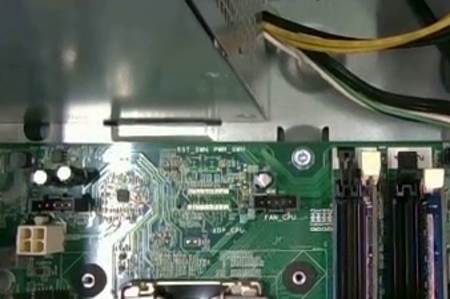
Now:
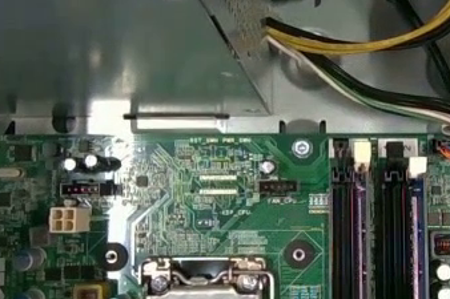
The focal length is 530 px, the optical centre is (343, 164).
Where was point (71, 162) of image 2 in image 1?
[41, 175]
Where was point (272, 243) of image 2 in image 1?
[269, 265]
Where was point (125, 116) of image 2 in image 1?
[105, 122]
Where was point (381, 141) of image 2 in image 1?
[391, 150]
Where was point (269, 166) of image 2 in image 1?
[265, 179]
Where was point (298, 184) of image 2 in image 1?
[298, 198]
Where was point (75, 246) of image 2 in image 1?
[47, 268]
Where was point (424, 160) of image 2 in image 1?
[440, 172]
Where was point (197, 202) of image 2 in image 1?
[185, 219]
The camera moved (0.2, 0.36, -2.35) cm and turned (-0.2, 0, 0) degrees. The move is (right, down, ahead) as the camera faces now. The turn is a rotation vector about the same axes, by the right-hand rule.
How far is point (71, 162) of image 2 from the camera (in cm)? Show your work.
Match in image 1: (41, 175)
Lens distortion: small
Corrected for the turn = (41, 175) rotated by (0.2, 0, 0) degrees = (41, 173)
Disparity in x = 41 - 71 = -30 px
Pixels from centre = 41 - 343 = -302 px
Depth = (focal length * move right - pixels from centre * move ahead) / disparity = (530 * 0.2 - (-302) * (-2.35)) / (-30) = (106 - 709.7) / (-30) = -603.7 / (-30) = 20.1 cm
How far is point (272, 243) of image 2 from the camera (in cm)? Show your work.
Match in image 1: (269, 265)
Lens distortion: small
Corrected for the turn = (269, 265) rotated by (0.2, 0, 0) degrees = (269, 263)
Disparity in y = 263 - 243 = 20 px
Pixels from centre = 263 - 164 = 99 px
Depth = (focal length * move down - pixels from centre * move ahead) / disparity = (530 * 0.36 - 99 * (-2.35)) / 20 = (190.8 - (-232.65)) / 20 = 423.45 / 20 = 21.2 cm
